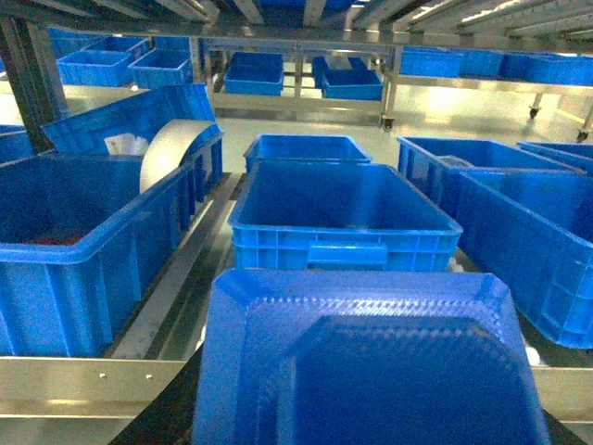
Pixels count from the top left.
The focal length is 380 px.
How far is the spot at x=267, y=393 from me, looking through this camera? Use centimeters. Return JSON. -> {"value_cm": 8.1}
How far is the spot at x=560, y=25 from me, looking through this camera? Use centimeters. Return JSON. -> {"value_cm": 86.3}
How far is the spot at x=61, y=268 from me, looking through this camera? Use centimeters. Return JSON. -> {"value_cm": 40.6}
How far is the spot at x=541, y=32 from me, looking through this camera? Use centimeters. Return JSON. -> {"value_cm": 100.6}
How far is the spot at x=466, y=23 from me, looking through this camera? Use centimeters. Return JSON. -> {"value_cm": 96.3}
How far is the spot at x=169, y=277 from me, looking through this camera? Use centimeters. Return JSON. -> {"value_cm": 63.5}
